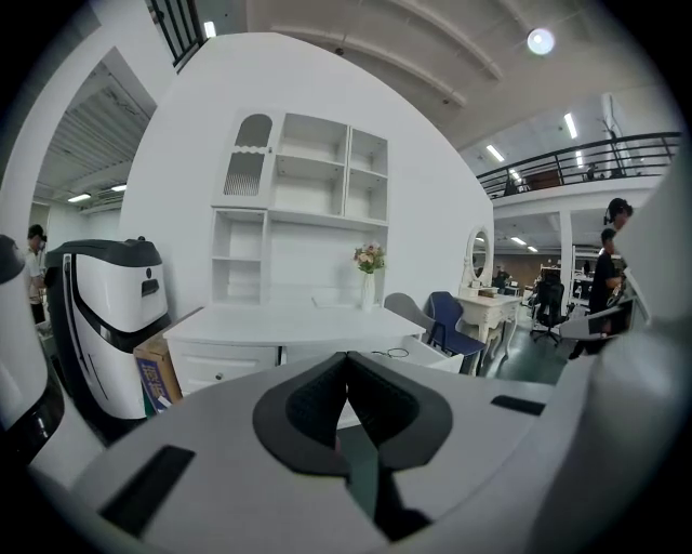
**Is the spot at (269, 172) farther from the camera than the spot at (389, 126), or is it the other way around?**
spot at (389, 126)

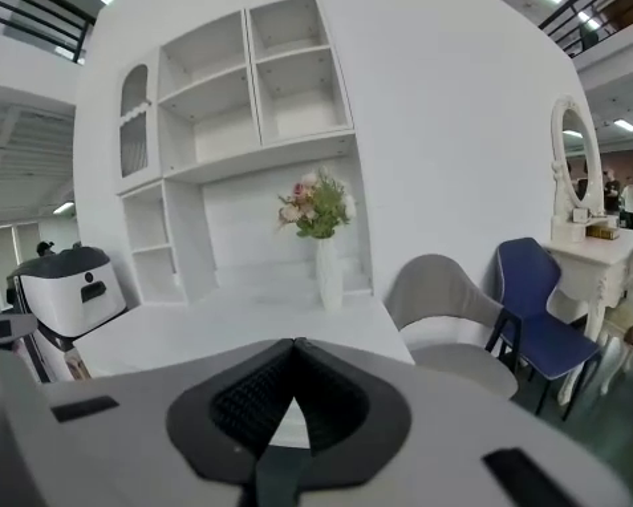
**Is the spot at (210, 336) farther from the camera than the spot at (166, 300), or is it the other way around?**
spot at (166, 300)

